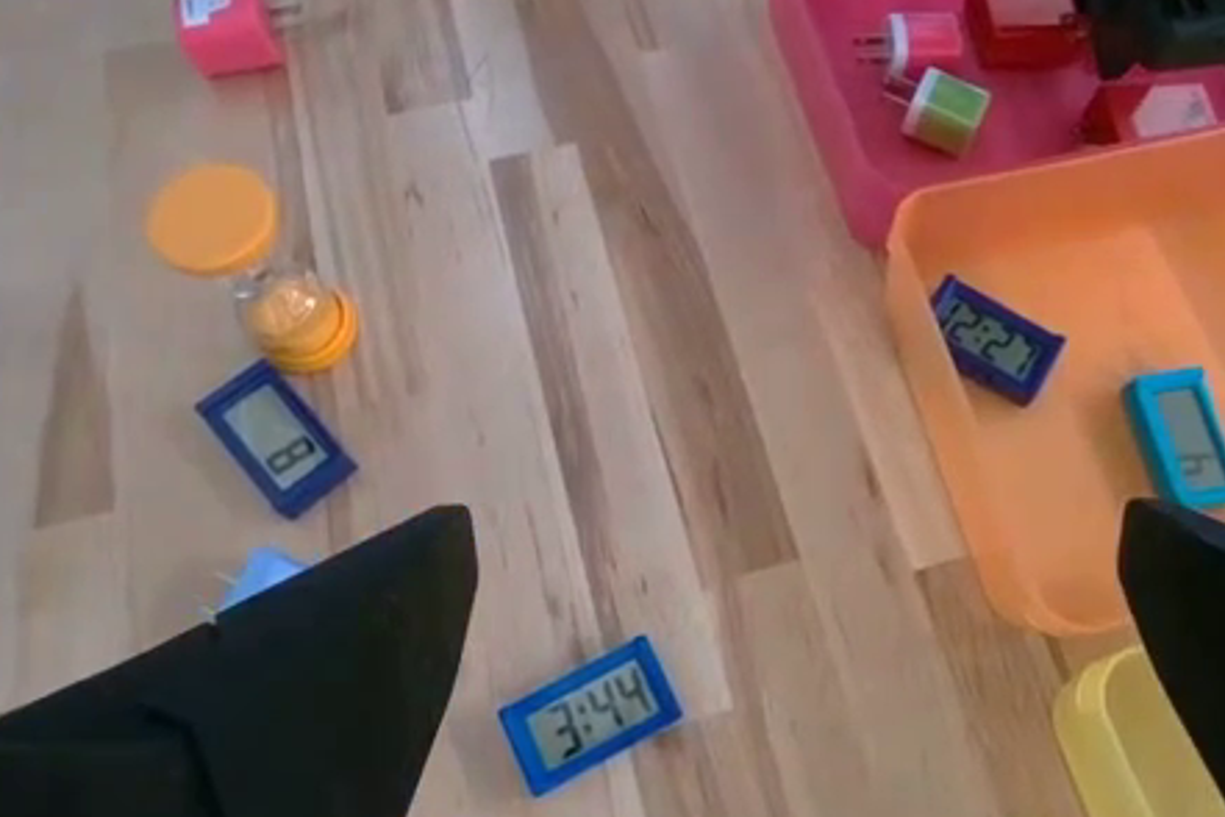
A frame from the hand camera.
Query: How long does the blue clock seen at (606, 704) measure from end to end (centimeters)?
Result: 6.1
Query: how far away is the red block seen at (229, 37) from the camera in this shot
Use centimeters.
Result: 43.4
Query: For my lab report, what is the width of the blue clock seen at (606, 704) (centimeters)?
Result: 3.4
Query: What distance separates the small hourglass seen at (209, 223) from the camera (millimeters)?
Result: 315
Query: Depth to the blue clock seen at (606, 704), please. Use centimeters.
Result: 34.3
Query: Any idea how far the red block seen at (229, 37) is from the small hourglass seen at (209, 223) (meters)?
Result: 0.174
